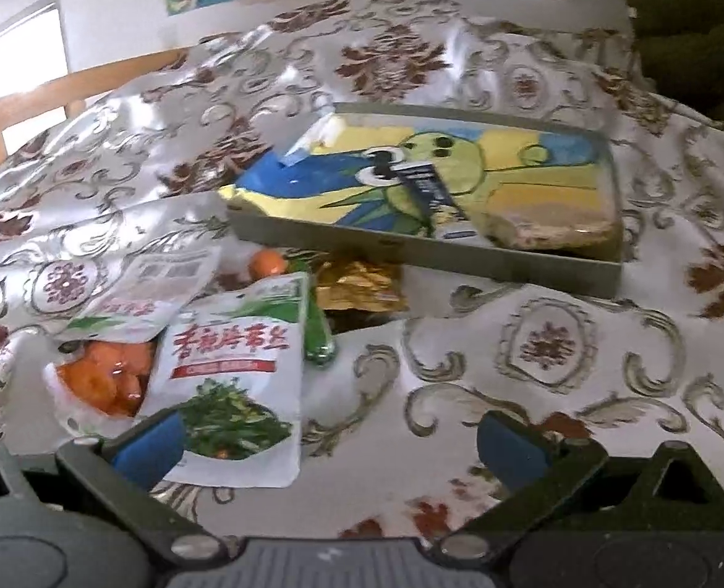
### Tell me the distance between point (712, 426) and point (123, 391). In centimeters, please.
around 33.5 centimeters

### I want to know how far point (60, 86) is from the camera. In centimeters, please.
around 60.1 centimeters

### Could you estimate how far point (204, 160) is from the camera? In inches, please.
around 21.2 inches

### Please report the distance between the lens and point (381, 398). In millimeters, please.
around 243 millimeters

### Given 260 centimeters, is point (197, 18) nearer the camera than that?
yep

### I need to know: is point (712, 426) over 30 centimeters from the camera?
nope

